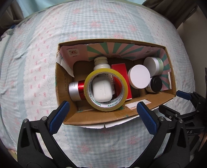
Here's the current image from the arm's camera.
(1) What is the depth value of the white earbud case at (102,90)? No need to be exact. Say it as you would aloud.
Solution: Seven inches.
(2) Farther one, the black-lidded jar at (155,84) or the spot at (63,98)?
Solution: The black-lidded jar at (155,84).
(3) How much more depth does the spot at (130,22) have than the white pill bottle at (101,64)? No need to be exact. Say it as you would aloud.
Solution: Four inches.
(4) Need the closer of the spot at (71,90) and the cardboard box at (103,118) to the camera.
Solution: The cardboard box at (103,118).
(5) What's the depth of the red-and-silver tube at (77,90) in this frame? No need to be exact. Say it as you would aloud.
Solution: Seven inches.
